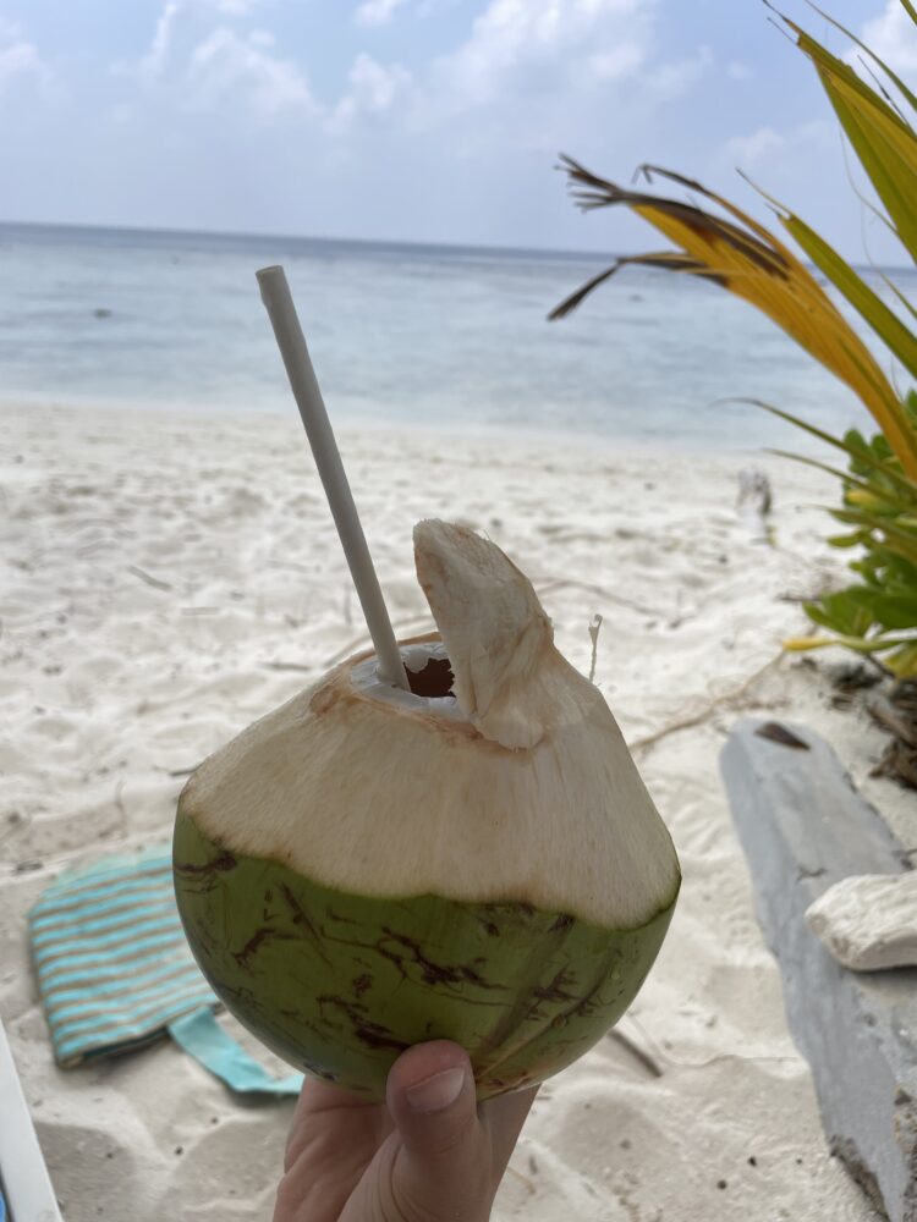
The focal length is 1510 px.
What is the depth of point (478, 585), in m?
0.502
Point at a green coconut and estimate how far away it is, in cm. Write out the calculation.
Pixel: (433, 849)
Edges: (296, 1064), (555, 649)
Size in pixels = sqrt((555 - 296)^2 + (1064 - 649)^2) = 489 px
True size: about 15.7 cm
Depth = focal length * true size / size in pixels = 1510 * 15.7 / 489 = 48.5 cm
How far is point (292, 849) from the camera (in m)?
0.470
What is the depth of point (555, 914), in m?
0.469
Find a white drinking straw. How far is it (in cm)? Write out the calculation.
Pixel: (329, 469)
Edges: (267, 268), (399, 686)
Size in pixels = sqrt((399 - 267)^2 + (686 - 268)^2) = 438 px
True size: about 14.2 cm
Depth = focal length * true size / size in pixels = 1510 * 14.2 / 438 = 49.0 cm
